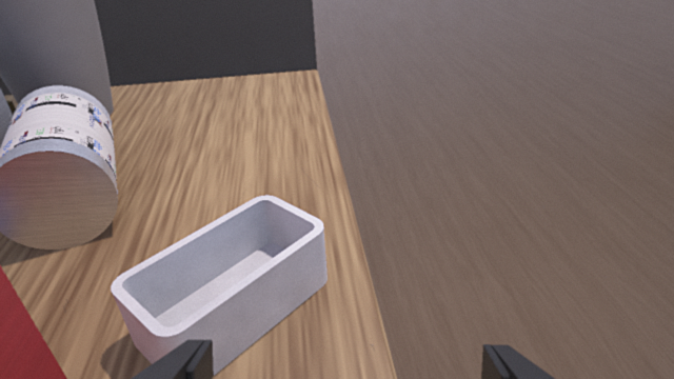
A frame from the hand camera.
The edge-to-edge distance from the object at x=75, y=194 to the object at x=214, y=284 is 2.8 inches.
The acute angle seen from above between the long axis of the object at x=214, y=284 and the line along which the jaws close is 50°.
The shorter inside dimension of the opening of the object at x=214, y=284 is 1.5 inches.
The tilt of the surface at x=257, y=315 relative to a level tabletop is 90°.
